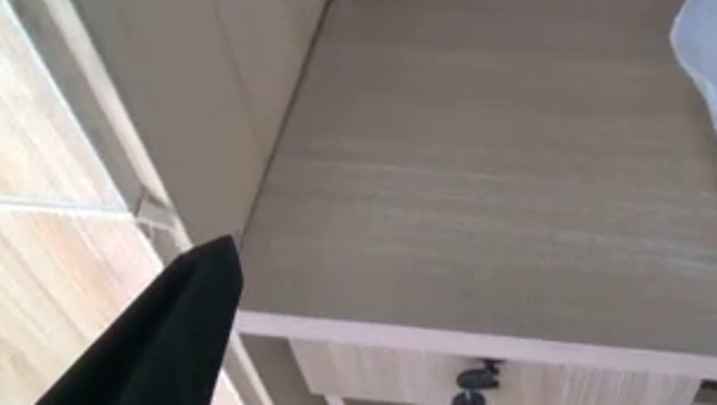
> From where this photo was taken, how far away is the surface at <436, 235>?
That's 0.521 m.
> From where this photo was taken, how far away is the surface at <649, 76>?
That's 0.600 m.
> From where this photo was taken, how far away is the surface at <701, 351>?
That's 0.440 m.
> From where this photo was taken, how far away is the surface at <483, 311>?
That's 0.478 m.
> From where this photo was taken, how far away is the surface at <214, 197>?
That's 0.488 m.
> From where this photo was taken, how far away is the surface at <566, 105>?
That's 0.589 m.
